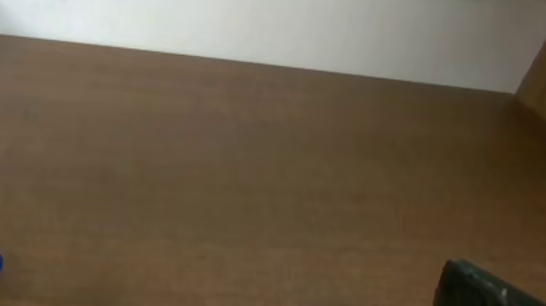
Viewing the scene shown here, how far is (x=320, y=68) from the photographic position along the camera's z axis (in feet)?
2.23

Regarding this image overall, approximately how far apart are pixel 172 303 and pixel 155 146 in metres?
0.17

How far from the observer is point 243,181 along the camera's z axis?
42.0cm

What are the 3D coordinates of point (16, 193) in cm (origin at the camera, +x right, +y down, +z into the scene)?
(-19.0, 3.1, 33.5)

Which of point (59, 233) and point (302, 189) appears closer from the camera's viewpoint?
point (59, 233)

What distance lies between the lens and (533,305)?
0.08 m

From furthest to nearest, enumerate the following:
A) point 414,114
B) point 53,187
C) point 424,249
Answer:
point 414,114, point 424,249, point 53,187

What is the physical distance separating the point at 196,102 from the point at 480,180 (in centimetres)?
30.3

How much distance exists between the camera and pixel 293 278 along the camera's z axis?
34.3cm

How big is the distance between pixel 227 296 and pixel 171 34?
392mm

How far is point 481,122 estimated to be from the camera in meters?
0.66

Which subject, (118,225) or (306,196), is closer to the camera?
(118,225)

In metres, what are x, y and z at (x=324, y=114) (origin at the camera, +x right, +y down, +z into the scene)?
(0.058, -0.046, 0.567)

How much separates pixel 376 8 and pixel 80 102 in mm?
407

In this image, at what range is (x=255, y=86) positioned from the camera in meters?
0.59

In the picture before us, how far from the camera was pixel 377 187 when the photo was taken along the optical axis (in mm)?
465

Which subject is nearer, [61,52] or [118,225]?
[118,225]

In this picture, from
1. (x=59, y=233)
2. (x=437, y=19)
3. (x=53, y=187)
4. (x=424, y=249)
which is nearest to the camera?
(x=59, y=233)

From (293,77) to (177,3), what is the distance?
0.18 meters

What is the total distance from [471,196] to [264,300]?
26.7 centimetres

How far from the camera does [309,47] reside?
25.95 inches

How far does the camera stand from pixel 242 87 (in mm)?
577

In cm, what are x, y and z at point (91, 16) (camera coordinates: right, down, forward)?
(-22.7, -17.1, 56.3)
